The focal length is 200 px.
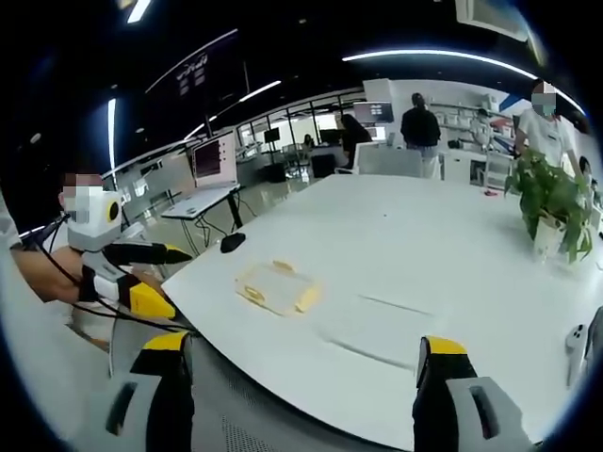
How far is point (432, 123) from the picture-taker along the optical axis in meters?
1.615

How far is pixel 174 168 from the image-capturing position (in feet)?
15.169

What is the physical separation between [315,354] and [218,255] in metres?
0.450

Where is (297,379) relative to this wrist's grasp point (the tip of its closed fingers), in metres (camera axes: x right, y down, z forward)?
(-0.019, 0.141, 0.104)

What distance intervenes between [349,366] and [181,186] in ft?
20.105

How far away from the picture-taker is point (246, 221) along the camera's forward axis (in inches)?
115.24

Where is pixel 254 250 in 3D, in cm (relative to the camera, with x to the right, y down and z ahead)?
(-14.1, 2.9, 57.3)

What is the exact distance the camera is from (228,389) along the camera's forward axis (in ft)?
0.742

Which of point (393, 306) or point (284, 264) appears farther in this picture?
point (284, 264)

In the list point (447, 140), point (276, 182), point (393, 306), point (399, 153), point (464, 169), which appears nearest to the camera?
point (393, 306)

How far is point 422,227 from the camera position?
0.508 metres

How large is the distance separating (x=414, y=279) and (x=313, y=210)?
1.591 ft

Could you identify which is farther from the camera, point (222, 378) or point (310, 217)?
point (310, 217)

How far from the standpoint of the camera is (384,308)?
312 mm

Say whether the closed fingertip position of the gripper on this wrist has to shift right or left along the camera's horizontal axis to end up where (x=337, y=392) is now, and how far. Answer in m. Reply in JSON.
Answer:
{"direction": "right", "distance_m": 0.035}

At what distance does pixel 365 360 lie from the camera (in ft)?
0.785

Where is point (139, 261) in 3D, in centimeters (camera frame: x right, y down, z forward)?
(-21.7, 2.7, 19.9)

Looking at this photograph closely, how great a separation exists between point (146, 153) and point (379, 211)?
20.026ft

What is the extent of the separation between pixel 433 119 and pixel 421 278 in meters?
2.310

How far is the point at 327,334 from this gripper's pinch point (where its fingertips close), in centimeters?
19.4

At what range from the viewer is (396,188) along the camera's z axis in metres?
0.828

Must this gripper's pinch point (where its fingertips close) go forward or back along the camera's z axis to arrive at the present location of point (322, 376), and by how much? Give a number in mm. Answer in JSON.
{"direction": "forward", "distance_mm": 103}

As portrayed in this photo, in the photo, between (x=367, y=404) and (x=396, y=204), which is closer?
(x=367, y=404)

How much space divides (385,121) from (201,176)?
2.638 meters

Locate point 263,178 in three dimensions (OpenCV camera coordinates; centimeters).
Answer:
(-106.6, -169.6, 511.7)

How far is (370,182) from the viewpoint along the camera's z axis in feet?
3.219

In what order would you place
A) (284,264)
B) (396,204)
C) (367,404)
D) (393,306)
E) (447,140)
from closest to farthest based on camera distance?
(367,404) < (393,306) < (284,264) < (396,204) < (447,140)
